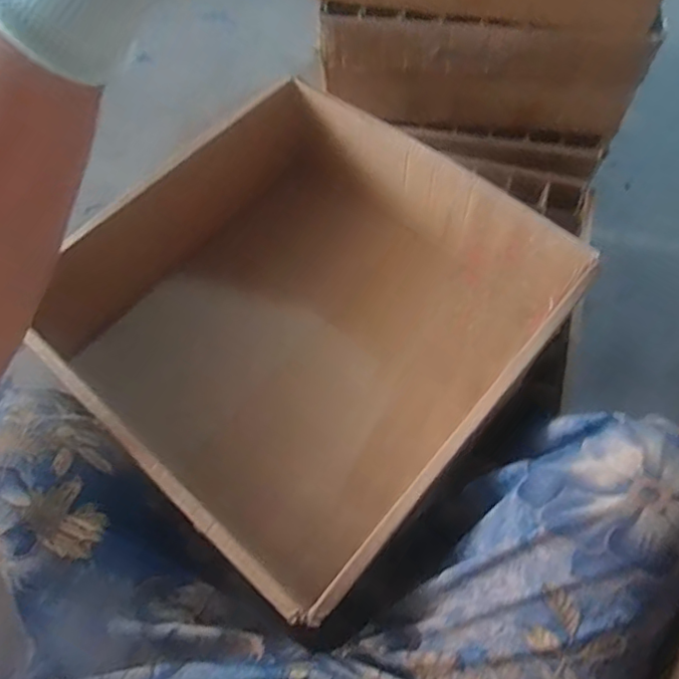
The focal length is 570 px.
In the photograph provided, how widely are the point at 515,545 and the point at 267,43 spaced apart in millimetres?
1630

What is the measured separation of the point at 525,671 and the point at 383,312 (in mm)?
461

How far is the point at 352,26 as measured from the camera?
0.915 metres

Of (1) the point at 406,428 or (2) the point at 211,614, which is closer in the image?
(2) the point at 211,614

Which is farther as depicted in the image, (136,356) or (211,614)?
(136,356)

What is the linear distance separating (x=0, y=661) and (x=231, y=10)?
1622 millimetres

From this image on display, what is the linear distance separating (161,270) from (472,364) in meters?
0.486

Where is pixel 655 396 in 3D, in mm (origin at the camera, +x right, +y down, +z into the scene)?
(532, 95, 973)

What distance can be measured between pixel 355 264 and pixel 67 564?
0.511 metres

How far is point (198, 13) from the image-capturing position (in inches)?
62.04

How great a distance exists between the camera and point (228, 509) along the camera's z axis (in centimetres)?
76.0

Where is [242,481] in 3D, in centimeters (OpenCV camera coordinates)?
(-13.0, 18.9, 77.5)

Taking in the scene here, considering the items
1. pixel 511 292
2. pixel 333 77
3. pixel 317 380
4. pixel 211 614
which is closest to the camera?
pixel 211 614

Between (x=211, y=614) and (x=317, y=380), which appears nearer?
(x=211, y=614)

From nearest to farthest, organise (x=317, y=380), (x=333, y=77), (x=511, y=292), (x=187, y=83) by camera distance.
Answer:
(x=511, y=292), (x=317, y=380), (x=333, y=77), (x=187, y=83)

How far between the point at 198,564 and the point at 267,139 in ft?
1.975

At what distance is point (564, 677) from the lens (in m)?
0.468

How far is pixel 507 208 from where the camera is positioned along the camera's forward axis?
746 millimetres

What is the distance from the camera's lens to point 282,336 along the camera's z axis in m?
0.838

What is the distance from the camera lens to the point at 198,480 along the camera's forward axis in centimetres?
77.5

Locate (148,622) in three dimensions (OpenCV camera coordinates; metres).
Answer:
(-0.180, 0.266, 0.551)

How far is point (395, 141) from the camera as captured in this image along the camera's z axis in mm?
807

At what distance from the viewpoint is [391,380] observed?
79.1 cm
